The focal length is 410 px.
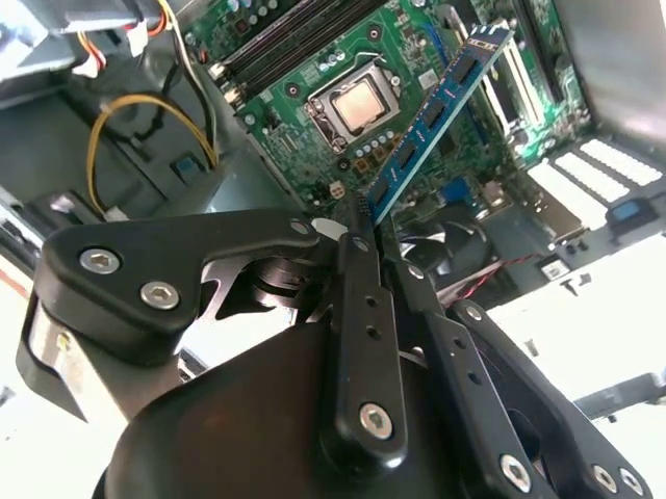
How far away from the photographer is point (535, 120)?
1.076 feet

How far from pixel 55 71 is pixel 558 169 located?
369 mm

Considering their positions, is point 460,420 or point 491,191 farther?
point 491,191

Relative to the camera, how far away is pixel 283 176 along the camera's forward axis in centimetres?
36.6

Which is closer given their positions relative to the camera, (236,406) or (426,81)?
(236,406)

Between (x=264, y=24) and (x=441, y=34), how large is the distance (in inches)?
5.03

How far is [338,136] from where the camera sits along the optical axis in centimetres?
34.4

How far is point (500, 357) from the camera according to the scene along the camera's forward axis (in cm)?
10.5

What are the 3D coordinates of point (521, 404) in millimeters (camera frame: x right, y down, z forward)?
(45, 38, 97)

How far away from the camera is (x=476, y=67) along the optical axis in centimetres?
13.6

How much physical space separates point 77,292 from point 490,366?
94 millimetres

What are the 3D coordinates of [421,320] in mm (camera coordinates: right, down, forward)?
(22, 18, 102)

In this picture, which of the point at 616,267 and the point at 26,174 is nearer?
the point at 616,267

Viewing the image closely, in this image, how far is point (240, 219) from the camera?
106 millimetres

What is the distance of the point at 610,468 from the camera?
0.081 meters

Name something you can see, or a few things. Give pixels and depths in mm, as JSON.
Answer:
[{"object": "stick", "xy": [437, 115], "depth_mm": 146}, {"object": "square silver processor socket", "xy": [356, 104], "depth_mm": 329}]

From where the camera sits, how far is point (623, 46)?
254 millimetres

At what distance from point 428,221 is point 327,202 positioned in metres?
0.097
